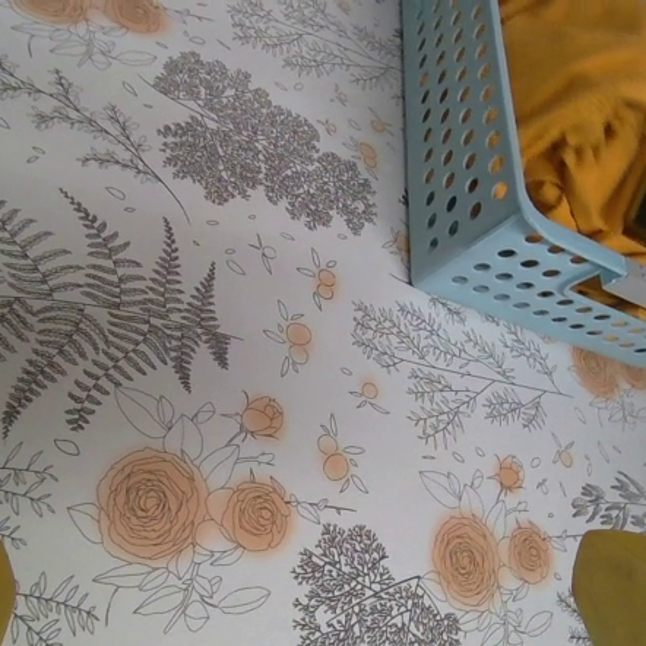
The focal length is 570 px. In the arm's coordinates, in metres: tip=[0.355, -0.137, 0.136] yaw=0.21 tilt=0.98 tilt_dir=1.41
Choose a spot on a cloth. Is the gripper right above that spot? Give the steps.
Cloth: at (626, 84)
Going straight down, the gripper lands at: (122, 589)
Offset right in the picture ≈ 0.177 m
Offset up in the picture ≈ 0.209 m
Picture right, in the arm's axes = (cos(yaw), sin(yaw)) = (cos(0.21), sin(0.21)) = (0.978, 0.208)
Picture up, in the arm's axes = (-sin(yaw), cos(yaw)) = (-0.208, 0.978)
Move = offset right * picture right + offset up * picture up = 0.177 * (0.978, 0.208) + 0.209 * (-0.208, 0.978) = (0.130, 0.241) m
New position = tip + move = (0.355, -0.137) + (0.130, 0.241) = (0.485, 0.104) m
Distance to move = sqrt(0.130^2 + 0.241^2) = 0.274 m
Lined up (within 0.02 m)? 0.274 >= 0.02, so no
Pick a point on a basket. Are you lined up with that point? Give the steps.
Basket: at (487, 252)
Going straight down, the gripper lands at: (122, 589)
Offset right in the picture ≈ 0.138 m
Offset up in the picture ≈ 0.141 m
Picture right, in the arm's axes = (cos(yaw), sin(yaw)) = (cos(0.21), sin(0.21)) = (0.978, 0.208)
Picture up, in the arm's axes = (-sin(yaw), cos(yaw)) = (-0.208, 0.978)
Move = offset right * picture right + offset up * picture up = 0.138 * (0.978, 0.208) + 0.141 * (-0.208, 0.978) = (0.106, 0.167) m
New position = tip + move = (0.355, -0.137) + (0.106, 0.167) = (0.461, 0.030) m
Distance to move = sqrt(0.106^2 + 0.167^2) = 0.198 m
Lined up (within 0.02 m)? 0.198 >= 0.02, so no
